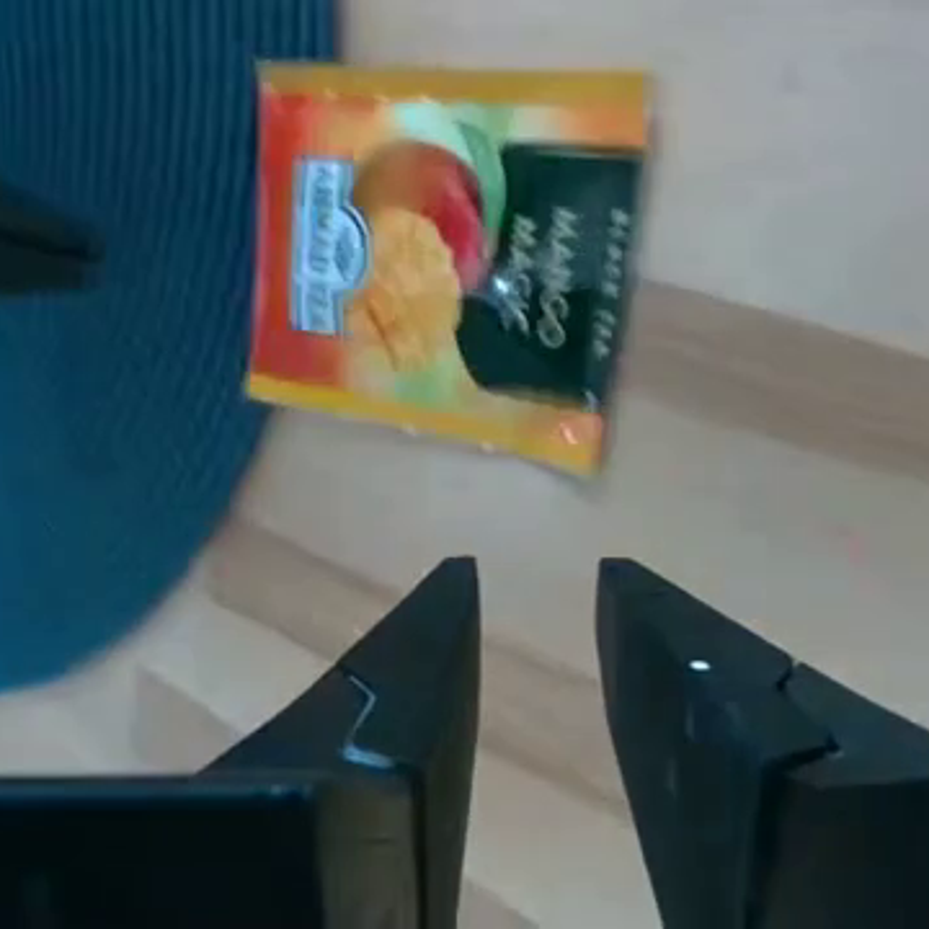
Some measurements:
1. Operator here: in the gripper camera, should I jog up or down to aim at the thin yellow-orange tea sachet near 445,176?
A. up
B. down
A
2. What direction, left or right, puts the gripper in line with the thin yellow-orange tea sachet near 445,176?
A. right
B. left
B
3. Forward gap along the gripper's axis between gripper tips and the thin yellow-orange tea sachet near 445,176?
A. 3.9 cm
B. 6.4 cm
C. 2.3 cm
D. 1.4 cm
B
